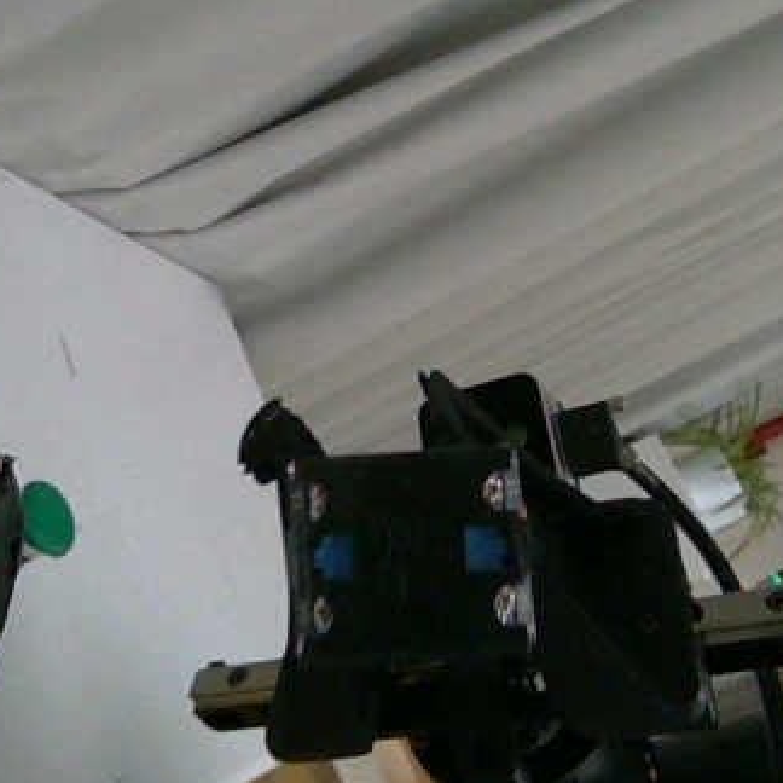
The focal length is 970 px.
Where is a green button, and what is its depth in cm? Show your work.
Location: (49, 513)
Edges: (48, 484), (48, 554)
Size in pixels = 554 - 484 = 70 px
Physical size ≈ 3.3 cm
Distance from the camera = focal length × physical size / size in pixels = 970 × 3.3 / 70 = 45.7 cm
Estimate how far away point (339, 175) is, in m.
0.910
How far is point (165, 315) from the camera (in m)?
0.939
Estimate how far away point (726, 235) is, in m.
1.353
